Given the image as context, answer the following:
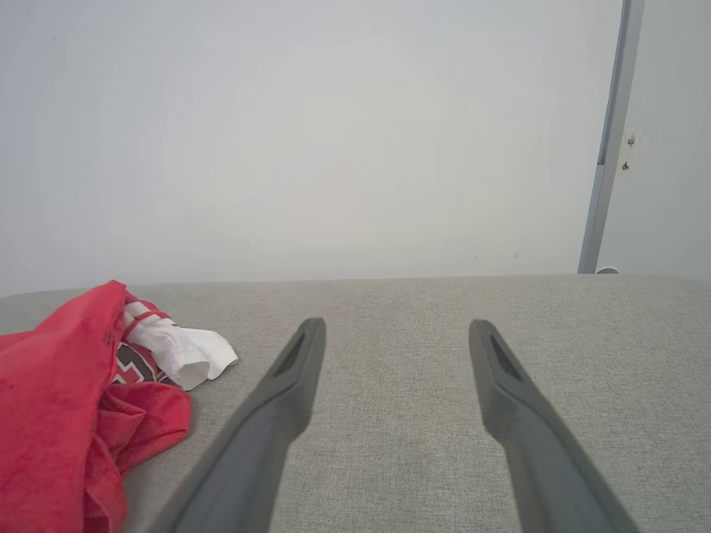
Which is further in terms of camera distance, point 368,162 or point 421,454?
point 368,162

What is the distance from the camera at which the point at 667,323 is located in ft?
1.001

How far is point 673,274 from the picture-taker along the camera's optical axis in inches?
23.29

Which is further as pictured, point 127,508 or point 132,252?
point 132,252

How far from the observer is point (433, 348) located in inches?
12.17

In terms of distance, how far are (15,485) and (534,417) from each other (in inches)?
9.65

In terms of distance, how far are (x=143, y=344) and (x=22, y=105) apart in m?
0.557

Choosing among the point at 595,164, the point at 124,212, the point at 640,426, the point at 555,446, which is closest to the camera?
the point at 555,446

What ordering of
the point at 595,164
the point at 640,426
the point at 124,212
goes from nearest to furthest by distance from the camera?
1. the point at 640,426
2. the point at 595,164
3. the point at 124,212

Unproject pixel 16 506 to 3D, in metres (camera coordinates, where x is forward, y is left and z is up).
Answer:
(0.183, 0.164, -0.116)

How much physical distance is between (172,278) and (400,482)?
0.602m

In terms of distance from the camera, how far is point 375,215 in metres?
0.582

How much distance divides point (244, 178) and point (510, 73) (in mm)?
413

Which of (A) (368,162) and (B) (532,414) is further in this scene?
(A) (368,162)

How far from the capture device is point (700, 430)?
0.679 ft

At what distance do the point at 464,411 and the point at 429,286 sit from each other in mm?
185

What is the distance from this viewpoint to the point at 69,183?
2.093ft

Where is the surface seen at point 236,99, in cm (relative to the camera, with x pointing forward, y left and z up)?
(53.8, 16.8, 23.9)

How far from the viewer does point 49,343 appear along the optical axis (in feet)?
0.741

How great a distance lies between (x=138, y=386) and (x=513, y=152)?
51.2 centimetres

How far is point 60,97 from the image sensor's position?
1.888ft

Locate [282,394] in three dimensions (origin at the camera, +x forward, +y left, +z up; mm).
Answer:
(83, 16, -28)

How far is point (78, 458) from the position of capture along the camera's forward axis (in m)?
0.201
